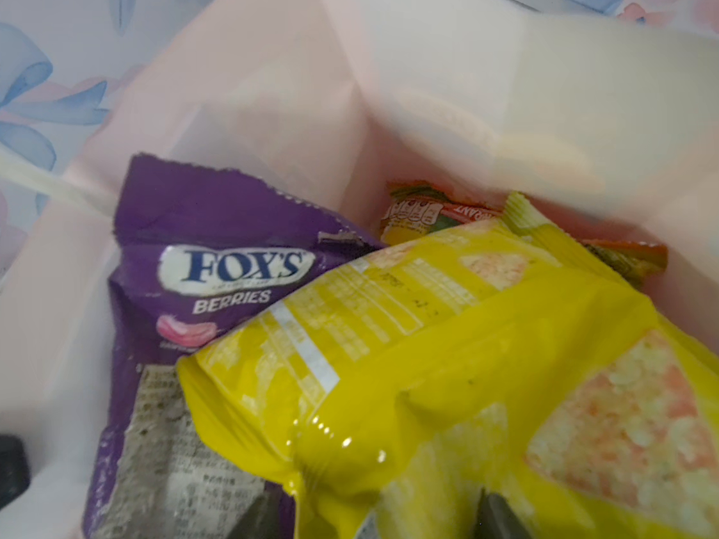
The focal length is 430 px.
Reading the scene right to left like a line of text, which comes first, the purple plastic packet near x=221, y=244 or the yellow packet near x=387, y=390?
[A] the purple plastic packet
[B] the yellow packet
B
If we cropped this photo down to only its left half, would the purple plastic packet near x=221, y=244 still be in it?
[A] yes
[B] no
A
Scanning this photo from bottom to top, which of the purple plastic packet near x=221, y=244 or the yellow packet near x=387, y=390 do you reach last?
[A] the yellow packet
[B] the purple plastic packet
B
